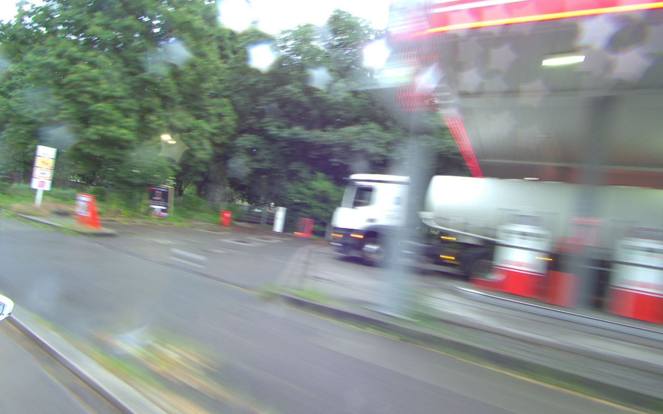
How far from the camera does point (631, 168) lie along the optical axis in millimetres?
12234

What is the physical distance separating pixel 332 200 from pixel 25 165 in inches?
1347

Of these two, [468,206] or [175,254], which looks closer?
[175,254]

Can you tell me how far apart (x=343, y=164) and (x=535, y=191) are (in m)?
12.7

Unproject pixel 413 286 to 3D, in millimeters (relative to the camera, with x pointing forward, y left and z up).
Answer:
(8704, -2050, -1717)

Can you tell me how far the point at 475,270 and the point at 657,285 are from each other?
429 centimetres

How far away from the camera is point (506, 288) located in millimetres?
7960

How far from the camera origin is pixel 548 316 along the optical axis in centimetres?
716

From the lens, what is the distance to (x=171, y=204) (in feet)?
54.0

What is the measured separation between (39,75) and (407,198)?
49.1ft

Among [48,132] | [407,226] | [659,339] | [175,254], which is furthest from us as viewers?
[48,132]

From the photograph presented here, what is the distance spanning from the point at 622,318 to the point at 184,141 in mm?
17250

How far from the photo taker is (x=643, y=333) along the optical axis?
6.48m

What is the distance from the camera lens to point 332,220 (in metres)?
19.1

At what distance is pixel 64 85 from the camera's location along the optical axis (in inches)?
543

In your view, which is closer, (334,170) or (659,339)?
(659,339)

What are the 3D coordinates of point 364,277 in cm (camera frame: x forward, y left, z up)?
(891, -81, -155)

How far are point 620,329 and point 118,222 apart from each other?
15.5 m

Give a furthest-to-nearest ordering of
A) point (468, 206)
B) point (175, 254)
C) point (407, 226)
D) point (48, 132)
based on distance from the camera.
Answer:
point (48, 132)
point (468, 206)
point (175, 254)
point (407, 226)

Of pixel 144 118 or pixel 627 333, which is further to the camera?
pixel 144 118

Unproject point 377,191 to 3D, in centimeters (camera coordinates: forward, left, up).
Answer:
(1137, -149, 78)

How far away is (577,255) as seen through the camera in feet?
23.9

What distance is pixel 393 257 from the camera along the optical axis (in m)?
5.10
